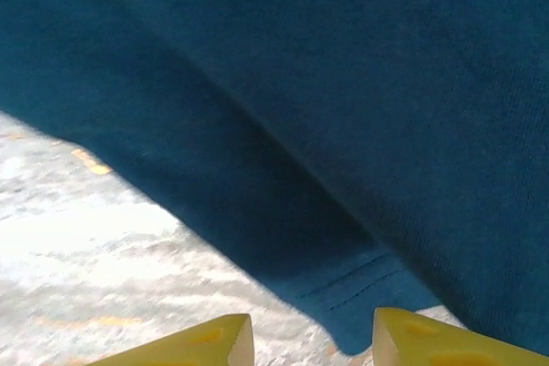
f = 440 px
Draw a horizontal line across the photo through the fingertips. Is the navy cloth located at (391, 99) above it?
yes

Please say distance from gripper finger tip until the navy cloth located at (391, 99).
5 cm

